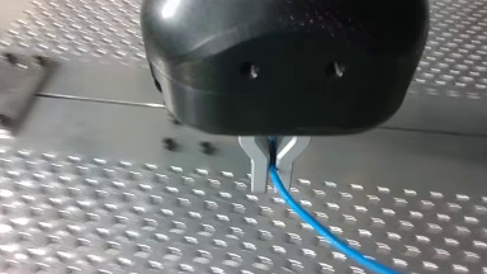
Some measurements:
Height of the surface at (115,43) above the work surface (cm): 0.0
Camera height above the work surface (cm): 23.7
